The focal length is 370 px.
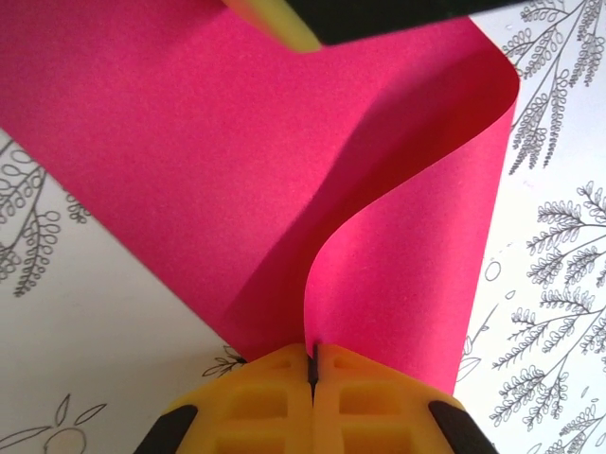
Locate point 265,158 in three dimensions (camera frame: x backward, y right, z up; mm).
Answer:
(-83, -9, 16)

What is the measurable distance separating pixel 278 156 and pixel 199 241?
0.03 meters

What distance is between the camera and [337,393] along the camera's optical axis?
6.8 cm

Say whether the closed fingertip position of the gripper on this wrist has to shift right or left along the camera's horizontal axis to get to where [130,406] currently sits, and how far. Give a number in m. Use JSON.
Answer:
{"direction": "left", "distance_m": 0.042}

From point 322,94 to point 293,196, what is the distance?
0.03 meters

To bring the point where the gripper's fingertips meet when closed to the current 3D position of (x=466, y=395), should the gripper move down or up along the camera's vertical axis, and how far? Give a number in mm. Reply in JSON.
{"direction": "down", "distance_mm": 20}

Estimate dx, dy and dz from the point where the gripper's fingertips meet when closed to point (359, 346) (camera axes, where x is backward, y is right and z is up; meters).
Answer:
(-0.003, 0.012, 0.003)

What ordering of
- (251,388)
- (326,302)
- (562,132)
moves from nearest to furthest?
(251,388) < (326,302) < (562,132)

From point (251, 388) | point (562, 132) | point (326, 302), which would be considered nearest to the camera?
point (251, 388)

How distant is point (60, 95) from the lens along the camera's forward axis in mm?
69

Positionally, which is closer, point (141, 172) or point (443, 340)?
point (141, 172)

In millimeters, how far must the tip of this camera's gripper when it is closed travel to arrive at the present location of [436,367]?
39

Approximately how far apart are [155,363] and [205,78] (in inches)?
2.52

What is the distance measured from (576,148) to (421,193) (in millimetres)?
62

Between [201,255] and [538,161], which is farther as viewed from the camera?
[538,161]

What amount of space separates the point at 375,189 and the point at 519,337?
7.6 cm

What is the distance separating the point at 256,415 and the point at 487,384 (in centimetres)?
8.5

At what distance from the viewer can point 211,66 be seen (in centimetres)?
7.7

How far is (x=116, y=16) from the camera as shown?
70 mm

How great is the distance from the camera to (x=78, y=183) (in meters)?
0.07

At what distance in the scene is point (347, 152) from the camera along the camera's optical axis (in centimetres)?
9.0

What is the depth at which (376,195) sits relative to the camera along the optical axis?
0.308 ft

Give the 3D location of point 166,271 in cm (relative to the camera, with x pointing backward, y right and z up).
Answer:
(-8.0, -3.1, -1.0)

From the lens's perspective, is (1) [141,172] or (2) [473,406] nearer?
(1) [141,172]

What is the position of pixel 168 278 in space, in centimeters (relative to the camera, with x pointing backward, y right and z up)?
(-8.1, -3.0, -1.1)

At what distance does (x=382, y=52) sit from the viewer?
89mm

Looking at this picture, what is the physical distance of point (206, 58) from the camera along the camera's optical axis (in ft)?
0.25
